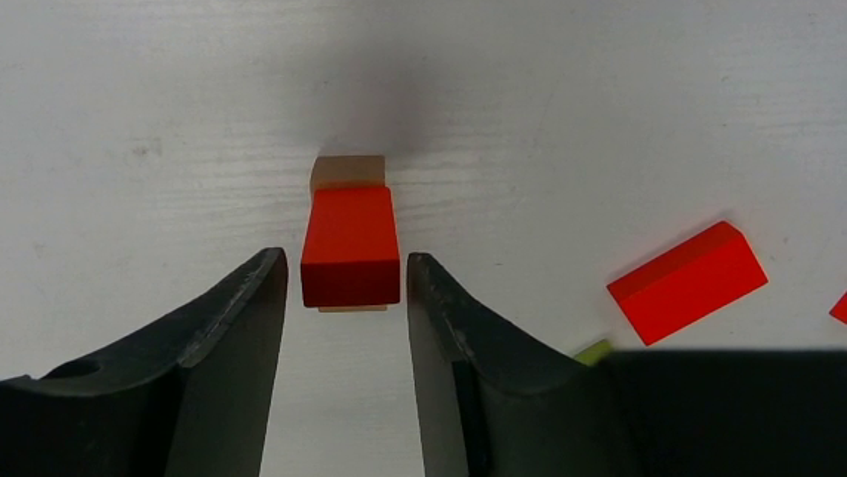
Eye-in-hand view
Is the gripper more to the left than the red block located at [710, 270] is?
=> yep
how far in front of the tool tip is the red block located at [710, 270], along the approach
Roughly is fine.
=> approx. 0.03 m
